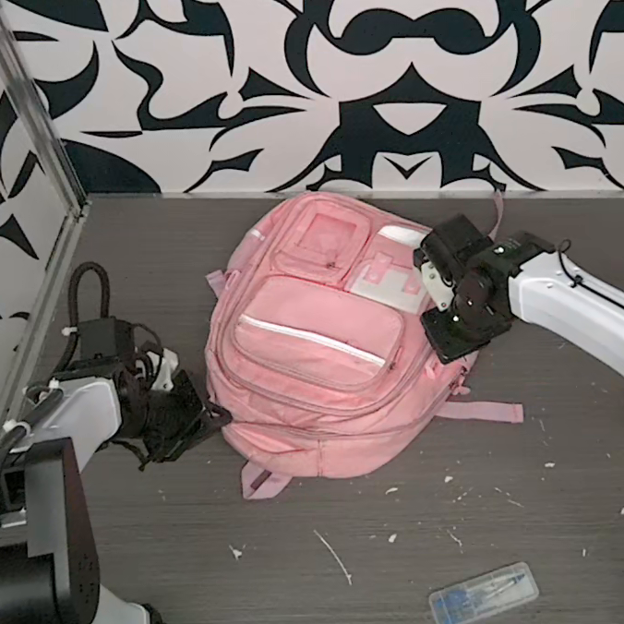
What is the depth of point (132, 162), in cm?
123.9
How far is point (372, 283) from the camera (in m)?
1.008
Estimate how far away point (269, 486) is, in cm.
89.2
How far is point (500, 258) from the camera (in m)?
0.701
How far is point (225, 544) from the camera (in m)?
0.860
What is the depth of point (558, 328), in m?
0.661
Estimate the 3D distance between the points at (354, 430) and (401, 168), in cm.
54.1
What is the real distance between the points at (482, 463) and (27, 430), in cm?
58.8
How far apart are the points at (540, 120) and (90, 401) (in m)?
0.854
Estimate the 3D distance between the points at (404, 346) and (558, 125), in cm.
50.4
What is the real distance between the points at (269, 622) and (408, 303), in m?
0.432
